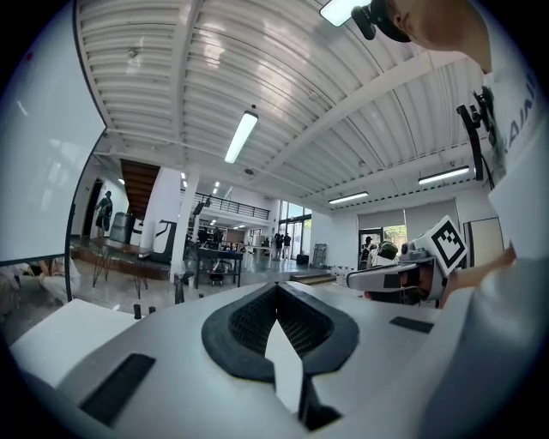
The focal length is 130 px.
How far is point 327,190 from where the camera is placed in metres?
3.74

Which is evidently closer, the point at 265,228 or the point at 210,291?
the point at 210,291

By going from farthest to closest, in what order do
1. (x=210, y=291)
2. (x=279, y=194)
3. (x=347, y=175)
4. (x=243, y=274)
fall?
(x=279, y=194), (x=243, y=274), (x=347, y=175), (x=210, y=291)

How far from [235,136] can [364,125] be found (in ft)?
6.27

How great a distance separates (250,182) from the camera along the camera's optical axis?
3.64 meters

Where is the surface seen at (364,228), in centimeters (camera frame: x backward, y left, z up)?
(-453.8, -343.7, -39.8)

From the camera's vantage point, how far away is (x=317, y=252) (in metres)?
5.32

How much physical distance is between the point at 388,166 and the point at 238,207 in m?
4.94

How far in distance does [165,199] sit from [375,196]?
255.93 inches

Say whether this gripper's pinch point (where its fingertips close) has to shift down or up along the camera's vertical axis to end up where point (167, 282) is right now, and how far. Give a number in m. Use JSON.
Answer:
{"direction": "down", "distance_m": 1.341}

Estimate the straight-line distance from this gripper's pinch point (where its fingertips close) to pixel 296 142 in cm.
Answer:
231.0

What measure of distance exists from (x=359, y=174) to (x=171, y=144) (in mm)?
4344

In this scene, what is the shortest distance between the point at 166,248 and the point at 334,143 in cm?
425.6

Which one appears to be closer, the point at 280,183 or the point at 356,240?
the point at 280,183

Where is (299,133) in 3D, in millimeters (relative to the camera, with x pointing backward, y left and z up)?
(-1877, -376, 1392)

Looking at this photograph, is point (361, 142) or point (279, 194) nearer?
point (361, 142)

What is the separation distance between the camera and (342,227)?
4.99m

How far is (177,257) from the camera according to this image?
2408mm

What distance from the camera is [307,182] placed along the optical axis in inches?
137.16

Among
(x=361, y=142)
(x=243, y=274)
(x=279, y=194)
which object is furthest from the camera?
(x=279, y=194)

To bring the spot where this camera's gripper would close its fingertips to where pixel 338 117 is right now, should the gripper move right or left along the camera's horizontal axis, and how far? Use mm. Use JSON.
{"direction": "right", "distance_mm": 782}

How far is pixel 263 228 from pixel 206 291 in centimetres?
339.2

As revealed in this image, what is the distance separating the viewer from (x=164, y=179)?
2.73 m

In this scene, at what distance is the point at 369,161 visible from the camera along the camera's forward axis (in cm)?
218.9

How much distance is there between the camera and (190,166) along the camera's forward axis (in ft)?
9.09

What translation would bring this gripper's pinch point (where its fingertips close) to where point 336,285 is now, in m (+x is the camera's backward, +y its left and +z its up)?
(-3.556, -1.911, -2.116)

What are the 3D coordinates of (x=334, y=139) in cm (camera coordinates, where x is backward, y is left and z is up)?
(-187.3, -96.1, 133.0)
